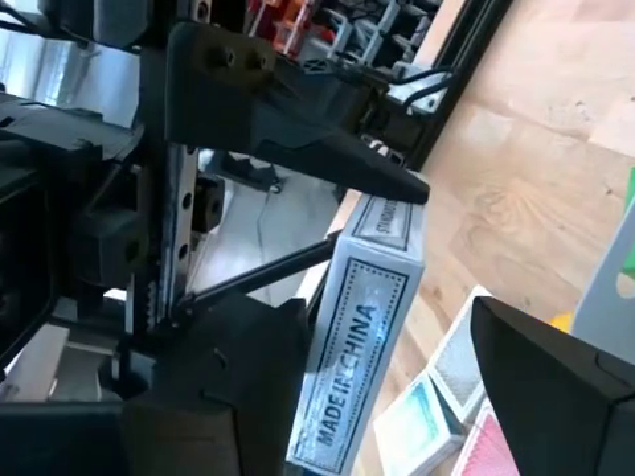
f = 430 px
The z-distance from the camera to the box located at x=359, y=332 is 96 millimeters.
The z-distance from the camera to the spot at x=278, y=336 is 81 millimeters.
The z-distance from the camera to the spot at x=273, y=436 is 75 millimeters.
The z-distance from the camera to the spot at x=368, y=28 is 1948 millimeters.
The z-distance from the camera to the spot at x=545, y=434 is 70 millimeters.
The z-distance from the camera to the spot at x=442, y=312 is 404 millimeters.
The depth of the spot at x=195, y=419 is 48 millimeters.
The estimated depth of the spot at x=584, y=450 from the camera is 60 millimeters.
